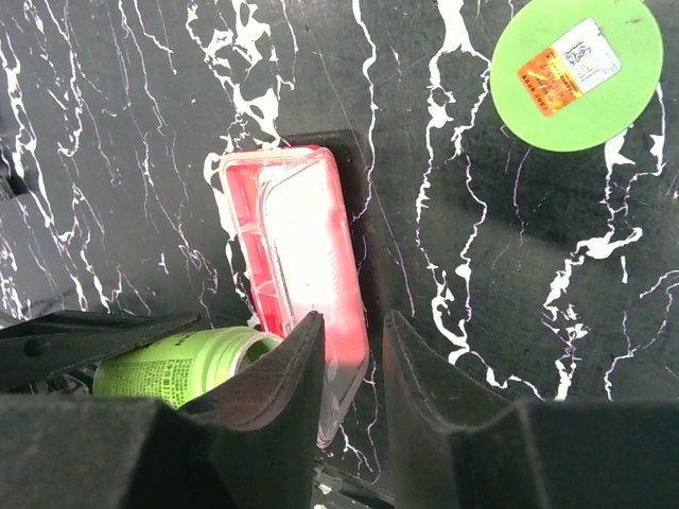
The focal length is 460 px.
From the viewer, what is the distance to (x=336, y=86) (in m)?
0.202

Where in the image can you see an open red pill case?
(295,234)

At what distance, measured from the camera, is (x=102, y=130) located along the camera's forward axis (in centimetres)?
30.0

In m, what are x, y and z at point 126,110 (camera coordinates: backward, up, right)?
(-0.280, 0.086, -0.127)

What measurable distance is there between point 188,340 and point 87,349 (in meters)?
0.044

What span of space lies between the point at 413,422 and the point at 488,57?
0.141 m

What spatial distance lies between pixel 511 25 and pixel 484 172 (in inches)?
2.23

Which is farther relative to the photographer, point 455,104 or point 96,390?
point 96,390

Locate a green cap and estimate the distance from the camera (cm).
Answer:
(577, 72), 13.8 cm

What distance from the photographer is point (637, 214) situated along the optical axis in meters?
0.161

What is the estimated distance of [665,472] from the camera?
3.0 centimetres

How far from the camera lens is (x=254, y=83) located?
0.224 metres

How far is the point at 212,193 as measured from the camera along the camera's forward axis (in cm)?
27.1

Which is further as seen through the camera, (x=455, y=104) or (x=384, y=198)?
(x=384, y=198)

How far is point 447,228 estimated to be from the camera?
20.2 centimetres

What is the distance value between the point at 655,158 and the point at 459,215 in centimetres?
7.3

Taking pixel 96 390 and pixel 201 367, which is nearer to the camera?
pixel 201 367

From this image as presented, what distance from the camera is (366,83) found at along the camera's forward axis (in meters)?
0.194

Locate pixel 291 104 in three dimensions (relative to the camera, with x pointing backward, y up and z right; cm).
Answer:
(-21.8, 7.1, -2.3)
